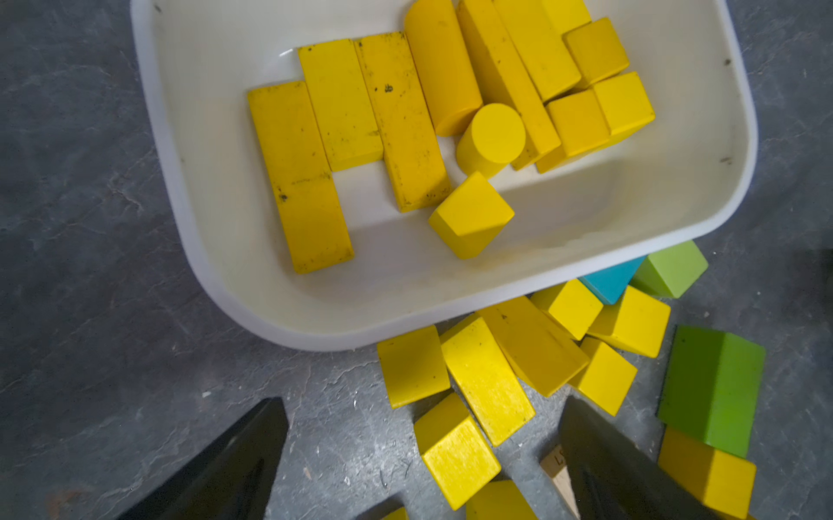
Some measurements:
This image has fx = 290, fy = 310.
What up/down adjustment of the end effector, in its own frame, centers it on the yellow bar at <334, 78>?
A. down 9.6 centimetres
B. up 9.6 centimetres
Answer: B
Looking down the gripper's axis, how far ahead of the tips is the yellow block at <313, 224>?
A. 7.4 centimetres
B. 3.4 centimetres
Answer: A
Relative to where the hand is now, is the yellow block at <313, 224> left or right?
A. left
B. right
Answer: A
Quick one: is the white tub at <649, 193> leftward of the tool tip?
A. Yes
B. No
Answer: B
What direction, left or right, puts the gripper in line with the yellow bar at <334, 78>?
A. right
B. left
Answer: B
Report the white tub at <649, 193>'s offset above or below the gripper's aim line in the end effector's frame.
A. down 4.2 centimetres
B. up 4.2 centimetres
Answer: B
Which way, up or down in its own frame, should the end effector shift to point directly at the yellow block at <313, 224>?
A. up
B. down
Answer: A
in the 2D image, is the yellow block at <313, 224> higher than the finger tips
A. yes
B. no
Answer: A
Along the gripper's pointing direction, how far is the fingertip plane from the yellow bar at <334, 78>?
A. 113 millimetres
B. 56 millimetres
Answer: A
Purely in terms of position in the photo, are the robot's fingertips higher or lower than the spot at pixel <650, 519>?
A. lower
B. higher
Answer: B
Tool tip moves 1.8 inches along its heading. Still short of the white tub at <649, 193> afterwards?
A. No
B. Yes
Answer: B
